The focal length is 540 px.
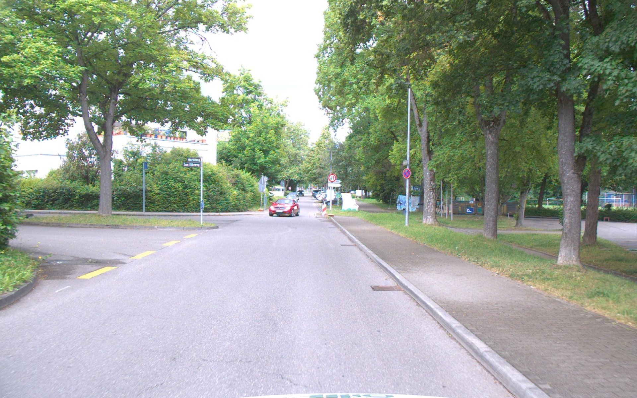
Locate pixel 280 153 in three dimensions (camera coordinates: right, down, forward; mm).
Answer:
(-4882, -4517, 60455)

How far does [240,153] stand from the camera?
6204 cm

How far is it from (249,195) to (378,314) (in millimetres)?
38737

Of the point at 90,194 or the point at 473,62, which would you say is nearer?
the point at 473,62

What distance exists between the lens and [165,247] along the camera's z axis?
50.8ft

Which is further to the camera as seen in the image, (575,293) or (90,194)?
(90,194)

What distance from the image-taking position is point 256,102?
65709mm

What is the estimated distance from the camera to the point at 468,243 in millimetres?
15384

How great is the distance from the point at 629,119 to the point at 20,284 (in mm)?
10377

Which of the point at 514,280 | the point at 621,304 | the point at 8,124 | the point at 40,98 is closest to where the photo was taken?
the point at 621,304

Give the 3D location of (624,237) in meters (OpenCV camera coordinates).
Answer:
(16.78, 2.24, 29.91)

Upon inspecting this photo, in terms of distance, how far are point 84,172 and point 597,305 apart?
32529 mm

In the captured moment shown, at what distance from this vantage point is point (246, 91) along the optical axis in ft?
210

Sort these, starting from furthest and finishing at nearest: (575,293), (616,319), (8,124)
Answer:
(8,124) → (575,293) → (616,319)

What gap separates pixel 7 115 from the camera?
9882 millimetres

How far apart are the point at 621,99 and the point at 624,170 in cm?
132

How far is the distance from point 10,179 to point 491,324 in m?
8.57

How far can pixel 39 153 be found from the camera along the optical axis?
48.4 metres

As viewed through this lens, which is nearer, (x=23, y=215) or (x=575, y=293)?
(x=575, y=293)

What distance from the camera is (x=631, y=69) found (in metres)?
8.45

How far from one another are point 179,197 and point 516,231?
22.1 m

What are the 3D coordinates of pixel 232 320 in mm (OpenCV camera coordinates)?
(-1148, 1490, 6716)

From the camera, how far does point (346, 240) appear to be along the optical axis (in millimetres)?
19455
